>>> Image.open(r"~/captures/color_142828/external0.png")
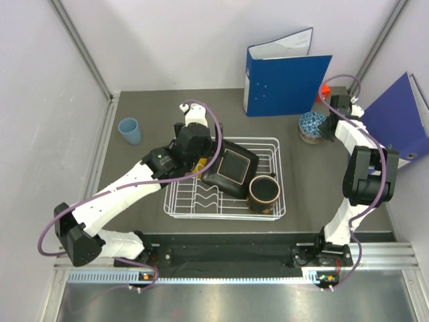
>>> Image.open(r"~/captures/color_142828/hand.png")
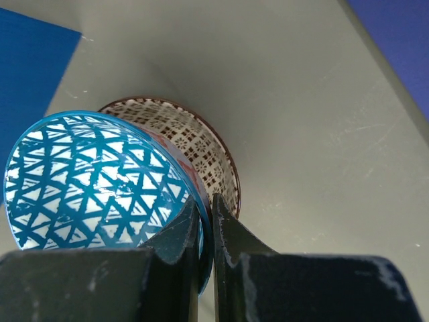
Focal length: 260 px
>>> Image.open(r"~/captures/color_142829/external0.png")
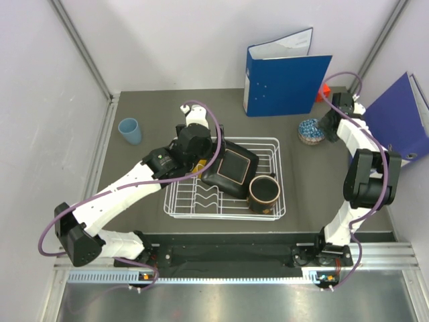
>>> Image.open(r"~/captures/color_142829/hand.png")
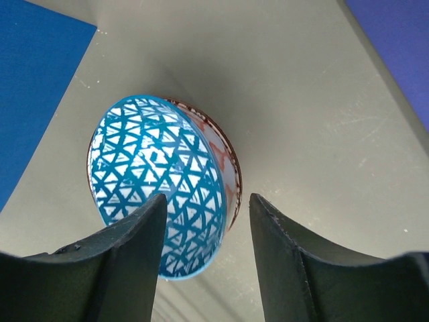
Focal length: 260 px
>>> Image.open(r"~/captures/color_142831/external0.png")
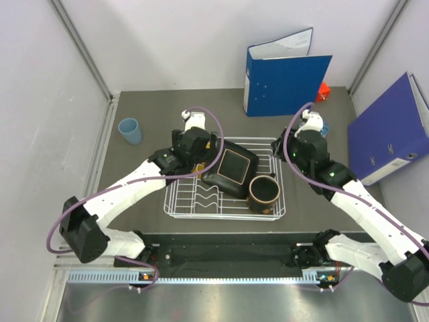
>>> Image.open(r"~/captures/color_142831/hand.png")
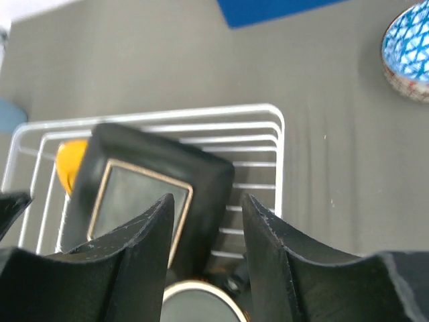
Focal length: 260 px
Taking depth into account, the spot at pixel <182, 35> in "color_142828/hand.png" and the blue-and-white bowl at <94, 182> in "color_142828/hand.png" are 0.124 meters apart.
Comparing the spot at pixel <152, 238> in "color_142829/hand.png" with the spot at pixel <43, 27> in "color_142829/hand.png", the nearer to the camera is the spot at pixel <152, 238> in "color_142829/hand.png".
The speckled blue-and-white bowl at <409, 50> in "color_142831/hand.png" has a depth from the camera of 0.296 meters.
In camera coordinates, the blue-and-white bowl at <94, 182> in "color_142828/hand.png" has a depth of 0.165 meters.
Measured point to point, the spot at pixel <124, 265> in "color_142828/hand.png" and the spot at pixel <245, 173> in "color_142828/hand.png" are 0.181 meters apart.
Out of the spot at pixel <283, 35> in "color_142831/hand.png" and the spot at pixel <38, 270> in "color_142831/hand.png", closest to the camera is the spot at pixel <38, 270> in "color_142831/hand.png".
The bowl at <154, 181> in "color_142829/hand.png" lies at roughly 0.196 meters from the camera.
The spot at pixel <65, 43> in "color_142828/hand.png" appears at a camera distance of 0.209 meters.
